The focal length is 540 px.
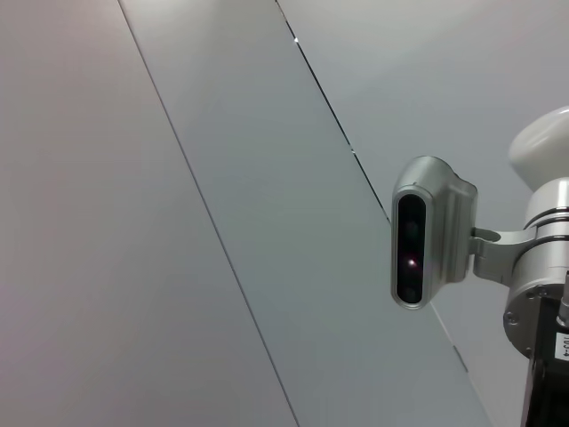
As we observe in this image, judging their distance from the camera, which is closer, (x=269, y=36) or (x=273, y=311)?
(x=273, y=311)

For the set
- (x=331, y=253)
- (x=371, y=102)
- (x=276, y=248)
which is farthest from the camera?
(x=371, y=102)

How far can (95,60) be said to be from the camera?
25.36 inches

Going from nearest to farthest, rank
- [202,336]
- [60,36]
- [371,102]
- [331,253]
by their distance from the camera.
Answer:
[202,336] < [60,36] < [331,253] < [371,102]

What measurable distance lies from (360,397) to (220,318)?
0.222 meters

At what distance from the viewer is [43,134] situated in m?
0.537

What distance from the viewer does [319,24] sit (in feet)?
3.420

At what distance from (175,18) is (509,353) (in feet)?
2.400

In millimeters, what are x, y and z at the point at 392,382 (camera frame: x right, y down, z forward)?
(154, 225, 739)

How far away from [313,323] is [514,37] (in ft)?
1.709

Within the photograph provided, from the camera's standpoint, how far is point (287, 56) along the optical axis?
1028 mm

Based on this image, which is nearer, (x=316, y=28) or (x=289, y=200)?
(x=289, y=200)

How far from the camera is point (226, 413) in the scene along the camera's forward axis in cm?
52.6

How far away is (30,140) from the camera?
52.3cm

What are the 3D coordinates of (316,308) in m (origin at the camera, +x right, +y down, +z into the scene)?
(0.050, 0.120, 0.705)

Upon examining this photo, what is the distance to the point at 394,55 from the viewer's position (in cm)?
93.7

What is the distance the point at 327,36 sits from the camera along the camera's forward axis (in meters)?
1.031

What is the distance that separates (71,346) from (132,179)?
0.673ft

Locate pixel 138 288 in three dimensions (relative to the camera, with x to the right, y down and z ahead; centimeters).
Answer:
(-13.6, 7.1, 52.6)

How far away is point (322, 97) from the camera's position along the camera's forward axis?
1049 mm

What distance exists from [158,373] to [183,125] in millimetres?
332

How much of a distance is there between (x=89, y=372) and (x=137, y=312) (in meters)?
0.075

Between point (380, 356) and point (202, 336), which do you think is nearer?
point (202, 336)
